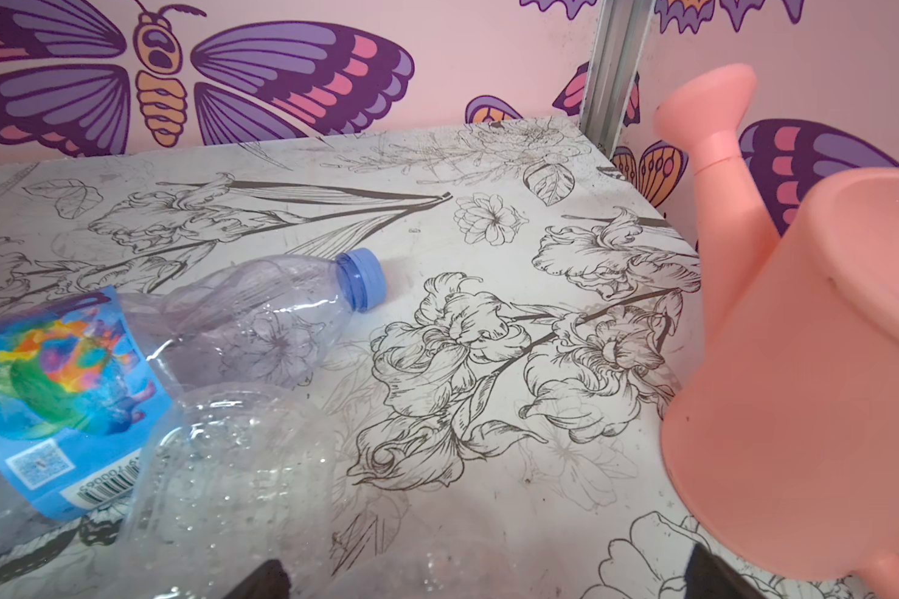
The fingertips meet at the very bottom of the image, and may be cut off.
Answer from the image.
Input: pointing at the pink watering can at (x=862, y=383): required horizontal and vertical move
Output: 9.7cm right and 3.2cm up, roughly.
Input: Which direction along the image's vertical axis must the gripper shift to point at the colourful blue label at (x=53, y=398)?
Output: I'd say up.
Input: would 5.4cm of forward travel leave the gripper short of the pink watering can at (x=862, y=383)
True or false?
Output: false
